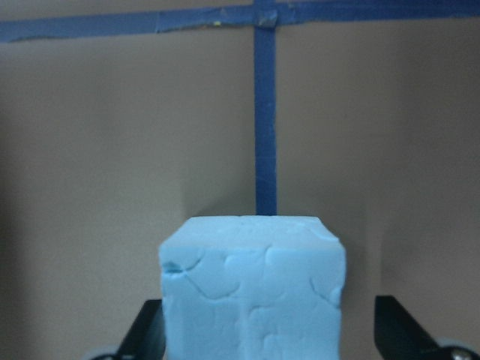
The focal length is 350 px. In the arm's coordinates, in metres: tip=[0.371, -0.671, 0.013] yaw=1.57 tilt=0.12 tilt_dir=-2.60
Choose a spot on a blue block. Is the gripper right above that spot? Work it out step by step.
Blue block: at (252, 284)
Where the gripper would land: (267, 305)
Gap right in the picture ≈ -0.005 m
Gap up in the picture ≈ 0.026 m
Picture right, in the arm's axes = (cos(yaw), sin(yaw)) = (cos(1.57), sin(1.57)) = (0.001, 1.000)
Picture up, in the arm's axes = (-sin(yaw), cos(yaw)) = (-1.000, 0.001)
Move = gap right · picture right + gap up · picture up = -0.005 · (0.001, 1.000) + 0.026 · (-1.000, 0.001) = (-0.026, -0.005) m
Goal = tip + move = (0.371, -0.671) + (-0.026, -0.005) = (0.345, -0.676) m
Distance to move = √((-0.026)² + (-0.005)²) = 0.026 m
Lined up (within 0.02 m)? 0.026 ≥ 0.02, so no
